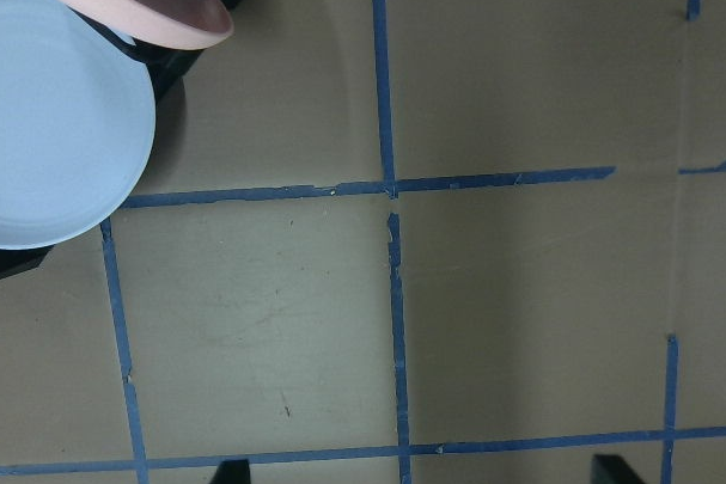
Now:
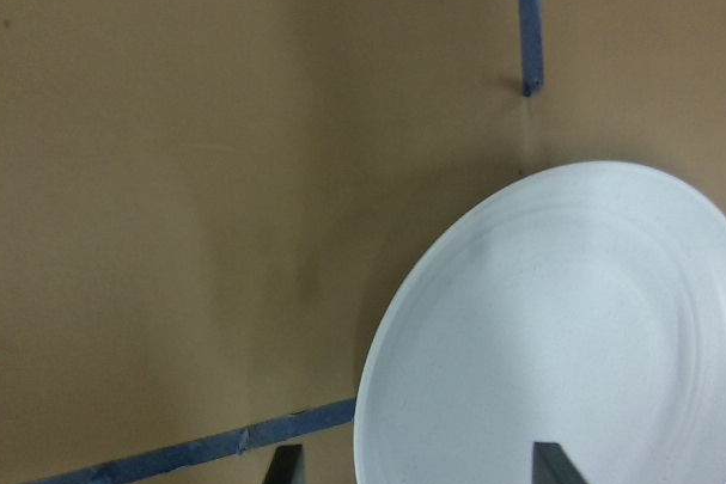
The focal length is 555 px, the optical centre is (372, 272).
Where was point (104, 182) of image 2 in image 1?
[482, 49]
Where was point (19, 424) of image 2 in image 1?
[431, 151]
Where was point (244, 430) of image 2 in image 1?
[519, 174]
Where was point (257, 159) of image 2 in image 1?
[547, 44]
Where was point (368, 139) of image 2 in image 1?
[600, 38]
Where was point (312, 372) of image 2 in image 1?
[555, 151]
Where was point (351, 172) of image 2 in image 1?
[589, 53]
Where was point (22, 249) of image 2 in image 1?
[447, 75]
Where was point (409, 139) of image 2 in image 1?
[620, 39]
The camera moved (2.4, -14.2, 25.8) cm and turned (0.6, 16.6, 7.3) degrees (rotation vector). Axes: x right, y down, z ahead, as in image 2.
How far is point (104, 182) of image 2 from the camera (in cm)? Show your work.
Match in image 1: (482, 49)
Lens distortion: small
Without the rotation = (482, 49) rotated by (-0.6, -16.6, -7.3) degrees = (291, 56)
Parallax in x = 291 − 104 = 187 px
Pixels from centre = 291 − 372 = -81 px
Depth = (focal length × move right − pixels from centre × move ahead) ÷ parallax = (555 × 2.4 − (-81) × 25.8) ÷ 187 = (1332 − (-2089.8)) ÷ 187 = 3421.8 ÷ 187 = 18.3 cm
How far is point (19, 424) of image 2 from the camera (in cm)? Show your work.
Match in image 1: (431, 151)
Lens distortion: small
Without the rotation = (431, 151) rotated by (-0.6, -16.6, -7.3) degrees = (253, 159)
Parallax in y = 159 − 424 = -265 px
Pixels from centre = 159 − 272 = -113 px
Depth = (focal length × move down − pixels from centre × move ahead) ÷ parallax = (555 × (-14.2) − (-113) × 25.8) ÷ (-265) = (-7881 − (-2915.4)) ÷ (-265) = -4965.6 ÷ (-265) = 18.7 cm
